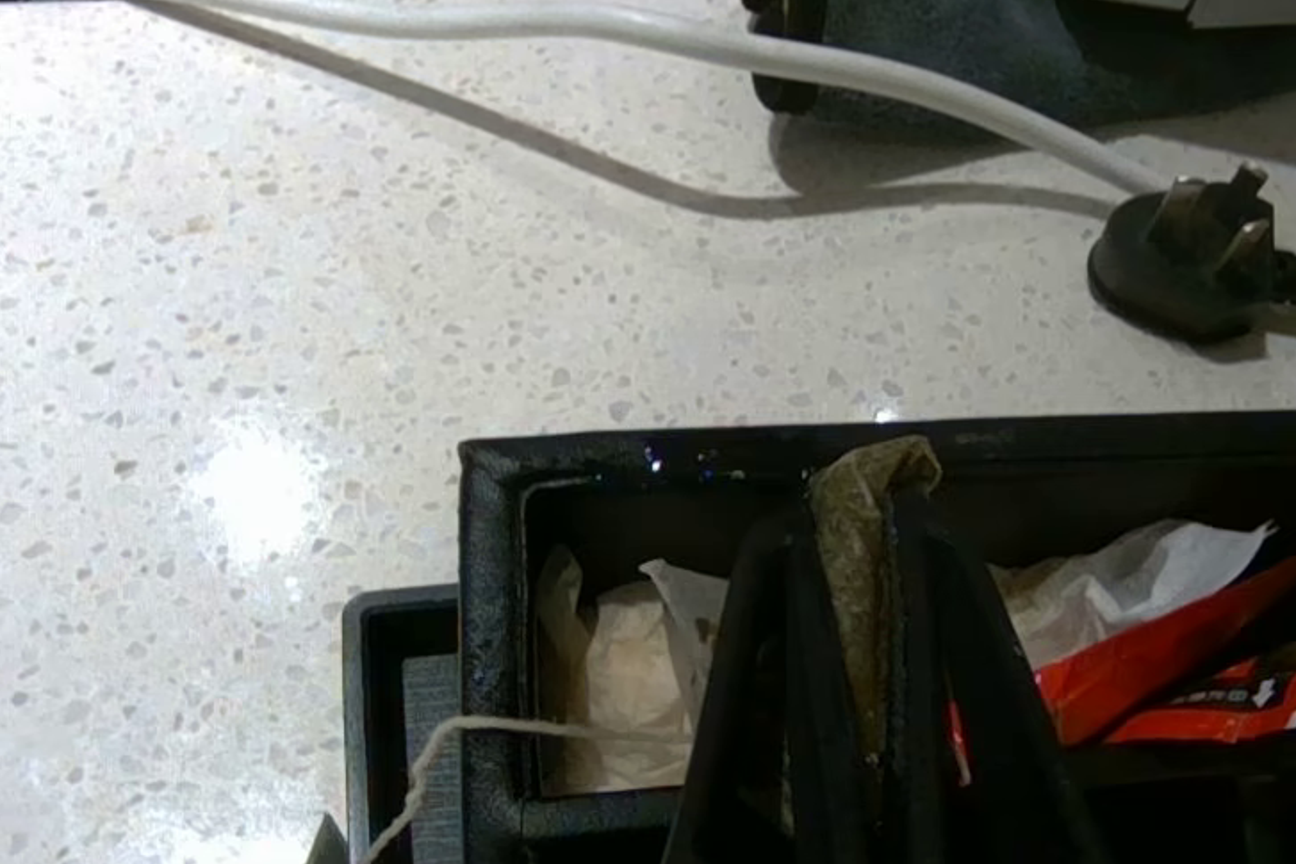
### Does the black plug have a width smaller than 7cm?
yep

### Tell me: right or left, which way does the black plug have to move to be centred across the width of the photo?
left

